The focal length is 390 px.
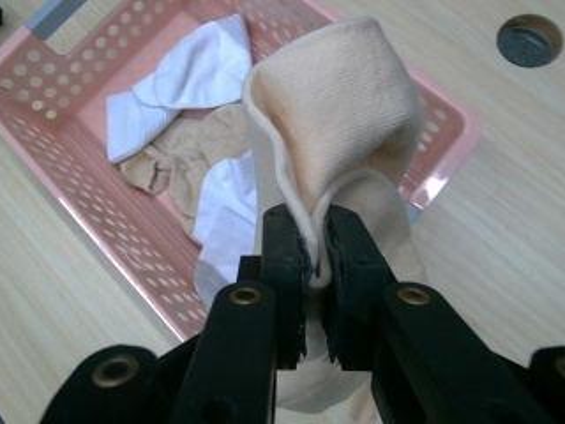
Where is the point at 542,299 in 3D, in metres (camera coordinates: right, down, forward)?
(0.184, 0.062, 0.273)

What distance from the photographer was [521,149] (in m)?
0.30

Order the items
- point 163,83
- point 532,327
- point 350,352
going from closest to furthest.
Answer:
point 350,352 → point 532,327 → point 163,83

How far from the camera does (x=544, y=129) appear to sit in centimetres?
29.9

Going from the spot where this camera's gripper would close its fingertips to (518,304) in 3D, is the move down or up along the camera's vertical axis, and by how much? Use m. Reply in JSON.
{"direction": "down", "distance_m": 0.059}

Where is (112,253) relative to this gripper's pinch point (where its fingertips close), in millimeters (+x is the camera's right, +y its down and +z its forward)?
(-111, 19, 121)

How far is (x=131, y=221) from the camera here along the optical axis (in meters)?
0.31

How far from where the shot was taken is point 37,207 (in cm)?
34.1

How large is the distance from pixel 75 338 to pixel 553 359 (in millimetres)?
340

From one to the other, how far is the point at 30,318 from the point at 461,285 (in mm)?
349

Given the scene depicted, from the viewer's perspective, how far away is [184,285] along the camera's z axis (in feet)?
0.93

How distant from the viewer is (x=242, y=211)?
293mm

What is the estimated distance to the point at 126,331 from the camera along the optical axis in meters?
0.31

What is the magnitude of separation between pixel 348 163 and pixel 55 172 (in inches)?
9.43

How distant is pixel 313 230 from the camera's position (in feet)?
0.31

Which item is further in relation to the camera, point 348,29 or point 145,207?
point 145,207

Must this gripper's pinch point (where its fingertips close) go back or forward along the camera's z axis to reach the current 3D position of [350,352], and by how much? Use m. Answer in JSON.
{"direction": "back", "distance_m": 0.033}

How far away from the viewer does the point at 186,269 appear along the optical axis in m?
0.31

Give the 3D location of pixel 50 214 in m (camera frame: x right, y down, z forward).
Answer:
(-0.208, 0.002, 0.337)

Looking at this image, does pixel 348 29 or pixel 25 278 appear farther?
pixel 25 278

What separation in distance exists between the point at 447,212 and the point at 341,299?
245mm

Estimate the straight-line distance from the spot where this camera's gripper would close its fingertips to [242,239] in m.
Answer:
0.18

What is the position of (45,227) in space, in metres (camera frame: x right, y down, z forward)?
(-0.212, 0.013, 0.336)

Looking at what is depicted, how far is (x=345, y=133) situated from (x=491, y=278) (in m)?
0.23

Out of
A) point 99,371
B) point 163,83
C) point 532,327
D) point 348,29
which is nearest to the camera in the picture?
point 99,371

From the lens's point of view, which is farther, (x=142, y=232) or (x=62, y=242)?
(x=62, y=242)

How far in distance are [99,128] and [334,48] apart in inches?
12.10
